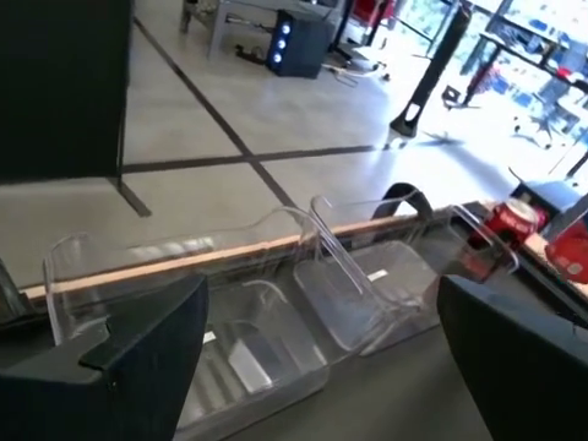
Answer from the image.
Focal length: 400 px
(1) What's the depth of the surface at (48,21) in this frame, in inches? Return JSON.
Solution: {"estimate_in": 49.2}
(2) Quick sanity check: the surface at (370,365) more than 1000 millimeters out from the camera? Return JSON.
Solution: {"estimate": false}
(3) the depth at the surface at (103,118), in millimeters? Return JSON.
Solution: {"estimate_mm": 1546}
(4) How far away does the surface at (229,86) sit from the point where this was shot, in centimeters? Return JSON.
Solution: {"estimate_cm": 301.6}
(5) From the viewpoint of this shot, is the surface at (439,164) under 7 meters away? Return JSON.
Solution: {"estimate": true}
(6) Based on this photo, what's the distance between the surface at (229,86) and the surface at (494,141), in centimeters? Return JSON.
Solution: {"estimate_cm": 258.7}
